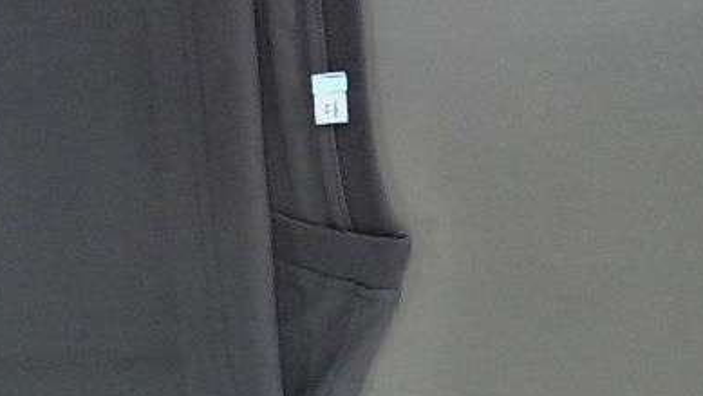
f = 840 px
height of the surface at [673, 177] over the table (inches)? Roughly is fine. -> Its height is 0 inches.
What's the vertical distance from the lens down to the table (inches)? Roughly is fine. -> The camera is at 12 inches.
